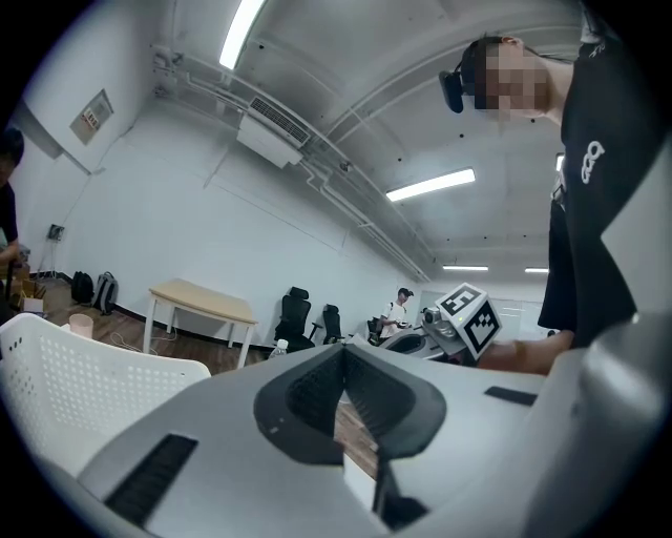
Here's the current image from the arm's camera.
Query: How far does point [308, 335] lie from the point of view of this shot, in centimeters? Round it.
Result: 282 cm
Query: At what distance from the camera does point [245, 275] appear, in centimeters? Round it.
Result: 216 cm
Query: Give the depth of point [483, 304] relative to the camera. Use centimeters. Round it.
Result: 16 cm
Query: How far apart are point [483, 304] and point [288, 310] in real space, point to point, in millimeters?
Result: 2520 mm
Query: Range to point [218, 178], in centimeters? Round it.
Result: 180 cm
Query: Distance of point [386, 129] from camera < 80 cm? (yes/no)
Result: no
